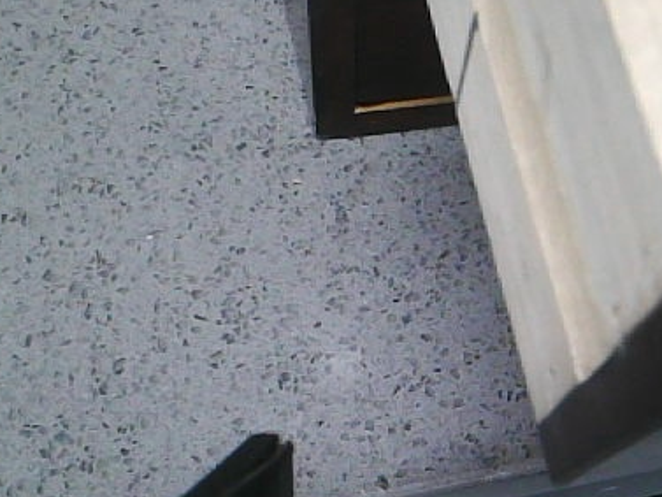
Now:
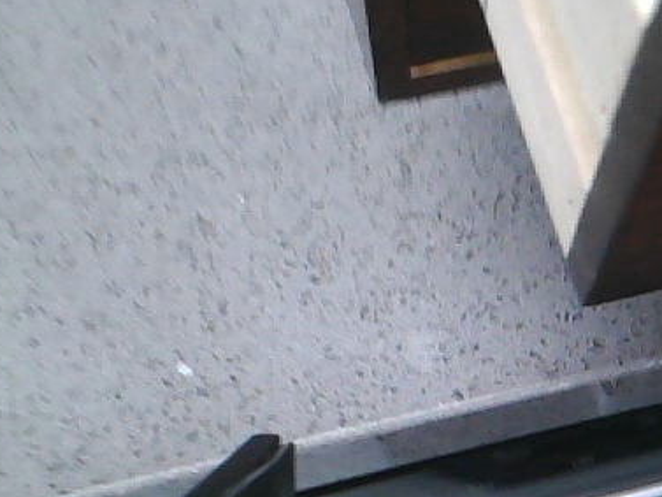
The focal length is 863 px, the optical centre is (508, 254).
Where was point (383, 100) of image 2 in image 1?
[322, 137]
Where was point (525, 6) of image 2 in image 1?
[516, 131]
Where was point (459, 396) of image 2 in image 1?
[384, 482]
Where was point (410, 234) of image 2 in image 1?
[341, 290]
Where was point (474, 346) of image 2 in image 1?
[406, 425]
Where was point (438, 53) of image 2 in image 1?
[386, 90]
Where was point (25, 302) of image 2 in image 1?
out of view
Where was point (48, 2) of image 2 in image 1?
out of view
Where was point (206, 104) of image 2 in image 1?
[116, 121]
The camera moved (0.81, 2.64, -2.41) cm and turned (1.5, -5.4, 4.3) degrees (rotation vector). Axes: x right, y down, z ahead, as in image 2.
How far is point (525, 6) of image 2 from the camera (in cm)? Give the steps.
In image 1: (516, 131)
Lens distortion: small
With the camera's turn undone = (516, 131) rotated by (-1.5, 5.4, -4.3) degrees = (589, 150)
Disparity in y = 150 - 6 = 144 px
Pixels from centre = 150 - 254 = -104 px
Depth = (focal length * move down - pixels from centre * move ahead) / disparity = (863 * 2.64 - (-104) * (-2.41)) / 144 = (2278.32 - 250.64) / 144 = 2027.68 / 144 = 14.1 cm
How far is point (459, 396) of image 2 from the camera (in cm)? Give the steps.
In image 1: (384, 482)
Lens distortion: small
With the camera's turn undone = (384, 482) rotated by (-1.5, 5.4, -4.3) degrees = (484, 510)
Disparity in y = 510 - 396 = 114 px
Pixels from centre = 510 - 254 = 256 px
Depth = (focal length * move down - pixels from centre * move ahead) / disparity = (863 * 2.64 - 256 * (-2.41)) / 114 = (2278.32 - (-616.96)) / 114 = 2895.28 / 114 = 25.4 cm
